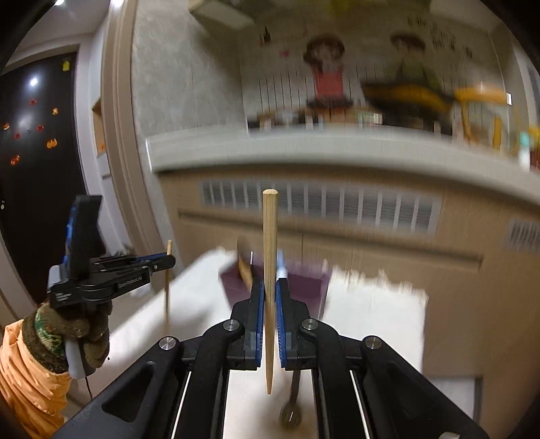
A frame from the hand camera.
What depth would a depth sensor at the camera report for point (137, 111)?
19.4 inches.

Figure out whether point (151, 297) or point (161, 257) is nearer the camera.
Point (161, 257).

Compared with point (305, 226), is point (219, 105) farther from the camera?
Yes.

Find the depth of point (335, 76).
27.6 inches.

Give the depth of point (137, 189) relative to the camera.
22.2 inches.

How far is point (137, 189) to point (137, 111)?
10.3 inches.

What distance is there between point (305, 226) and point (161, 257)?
12.2 inches.

